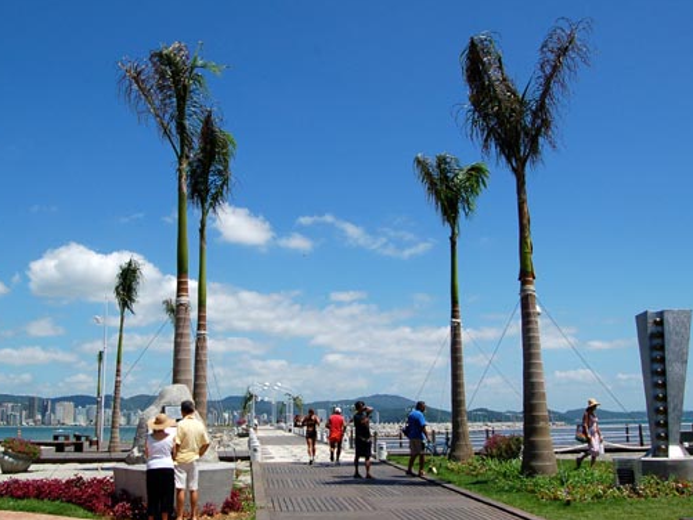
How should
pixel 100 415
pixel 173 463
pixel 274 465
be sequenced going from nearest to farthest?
pixel 173 463 → pixel 274 465 → pixel 100 415

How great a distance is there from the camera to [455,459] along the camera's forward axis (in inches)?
764

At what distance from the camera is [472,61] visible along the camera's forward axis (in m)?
16.8

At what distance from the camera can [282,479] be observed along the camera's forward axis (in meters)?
16.5

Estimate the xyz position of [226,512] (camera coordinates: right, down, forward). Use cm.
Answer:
(-181, 379, 1116)

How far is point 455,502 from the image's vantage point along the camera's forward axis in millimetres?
12795

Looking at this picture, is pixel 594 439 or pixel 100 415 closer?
pixel 594 439

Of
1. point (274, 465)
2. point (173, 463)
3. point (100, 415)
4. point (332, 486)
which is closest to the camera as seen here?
point (173, 463)

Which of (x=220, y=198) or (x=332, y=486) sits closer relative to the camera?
(x=332, y=486)

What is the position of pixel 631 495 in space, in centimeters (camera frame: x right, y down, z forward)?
(465, 386, 1247)

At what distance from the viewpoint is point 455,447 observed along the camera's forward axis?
19.6m

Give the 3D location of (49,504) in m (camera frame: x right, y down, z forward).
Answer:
(-4.74, 3.89, 11.69)

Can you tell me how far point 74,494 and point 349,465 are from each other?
31.7ft

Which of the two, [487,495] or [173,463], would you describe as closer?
[173,463]

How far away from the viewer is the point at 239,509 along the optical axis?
37.6ft

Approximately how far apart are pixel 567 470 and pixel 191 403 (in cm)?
841

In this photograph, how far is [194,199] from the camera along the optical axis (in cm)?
2163

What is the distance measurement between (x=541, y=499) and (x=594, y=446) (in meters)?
4.58

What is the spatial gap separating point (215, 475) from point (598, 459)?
39.7 feet

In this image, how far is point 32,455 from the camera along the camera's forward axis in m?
19.2

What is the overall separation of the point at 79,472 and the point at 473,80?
14.1 metres

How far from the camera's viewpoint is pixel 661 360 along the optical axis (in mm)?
14495

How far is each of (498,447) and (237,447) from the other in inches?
617
